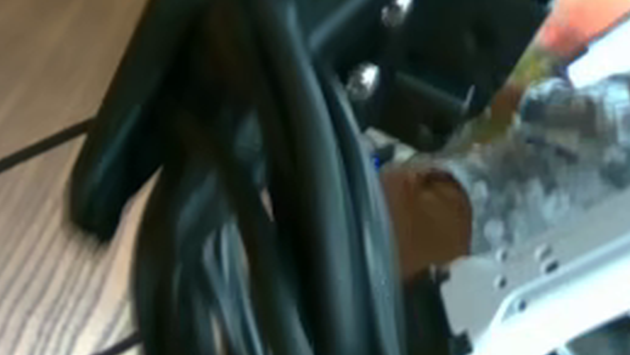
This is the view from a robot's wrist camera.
Query: How far is the spot at pixel <88, 254> from where the picture was taken?
Result: 0.490 m
Query: What's the depth to the spot at pixel <329, 312>?
Result: 0.086 m
Query: Estimate the camera's range to the spot at pixel <395, 76>.
Result: 0.171 m
Query: Which is closer to the camera if you compare the spot at pixel <122, 115> and the spot at pixel <512, 246>?
Result: the spot at pixel <122, 115>
Query: Which of the spot at pixel <10, 86> or the spot at pixel <626, 339> is the shorter distance from the camera?
Result: the spot at pixel <10, 86>
